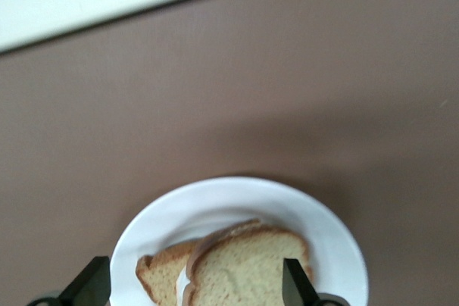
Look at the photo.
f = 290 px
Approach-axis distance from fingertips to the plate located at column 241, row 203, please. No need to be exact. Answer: 8 centimetres
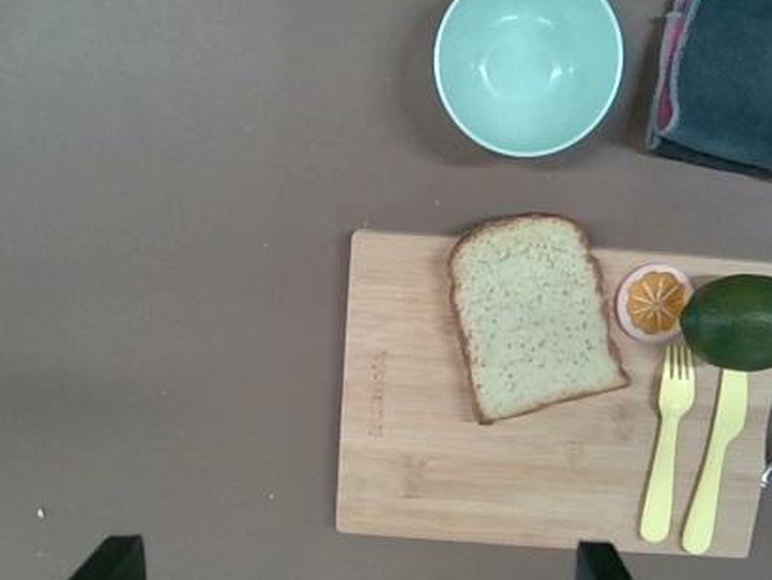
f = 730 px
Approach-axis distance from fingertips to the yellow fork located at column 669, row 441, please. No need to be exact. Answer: 38 centimetres
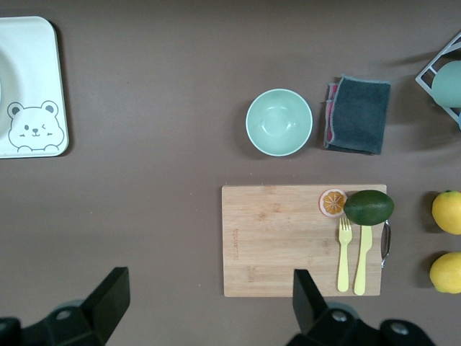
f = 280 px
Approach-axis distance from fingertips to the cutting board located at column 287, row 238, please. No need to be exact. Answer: 40 centimetres
